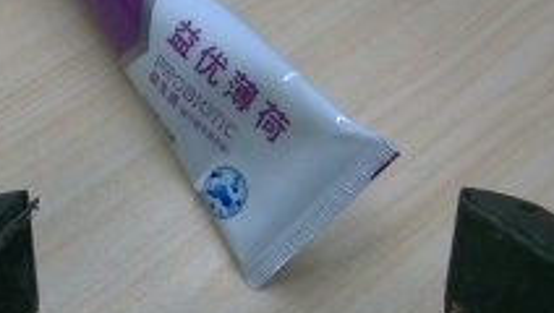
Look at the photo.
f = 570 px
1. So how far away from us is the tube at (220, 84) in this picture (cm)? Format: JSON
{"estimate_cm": 13.6}
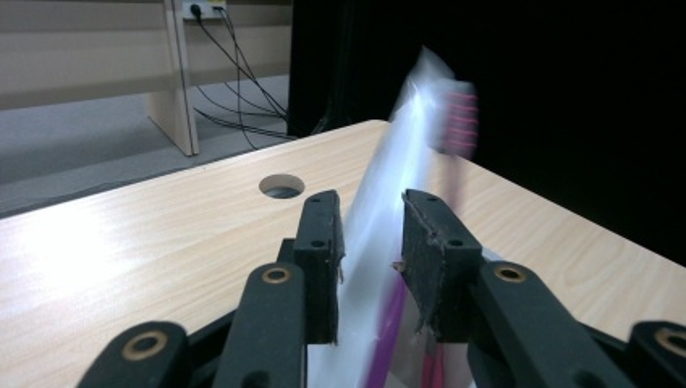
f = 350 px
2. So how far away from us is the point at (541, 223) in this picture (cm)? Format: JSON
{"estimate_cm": 38.7}
